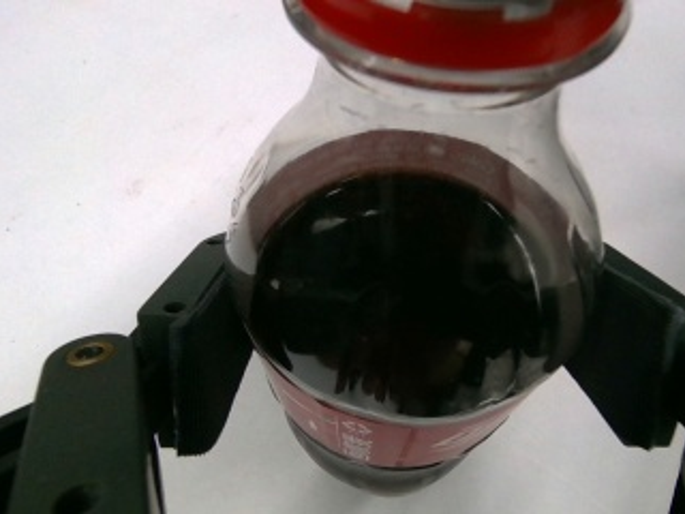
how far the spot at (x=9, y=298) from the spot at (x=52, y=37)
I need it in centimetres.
20 cm
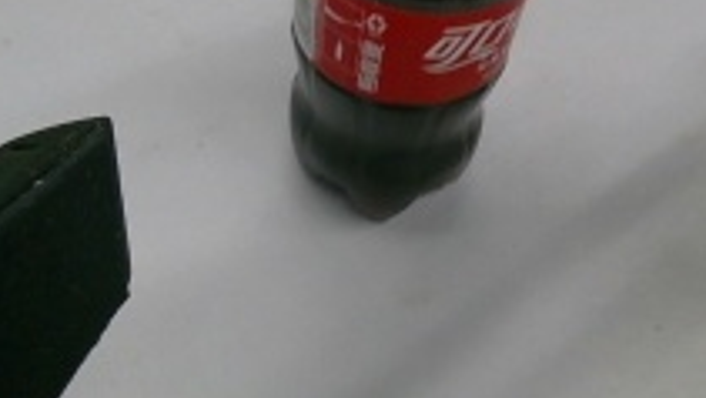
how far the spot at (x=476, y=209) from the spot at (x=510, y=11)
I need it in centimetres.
9 cm
